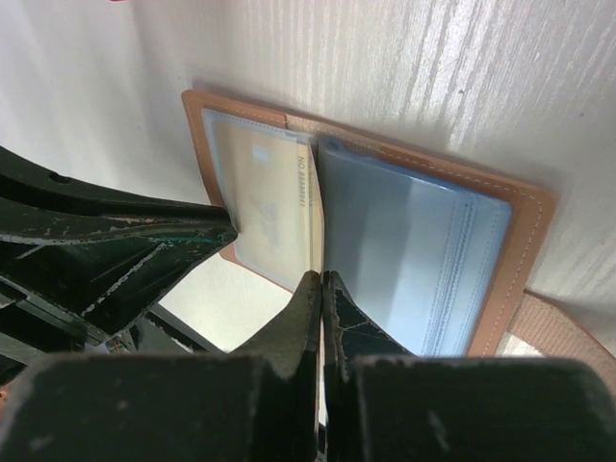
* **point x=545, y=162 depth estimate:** 11.6 centimetres.
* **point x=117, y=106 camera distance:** 24.5 centimetres.
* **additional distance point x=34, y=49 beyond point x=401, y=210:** 12.2 centimetres.
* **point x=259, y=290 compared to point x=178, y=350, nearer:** Point x=259, y=290.
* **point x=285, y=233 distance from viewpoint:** 20.0 centimetres.
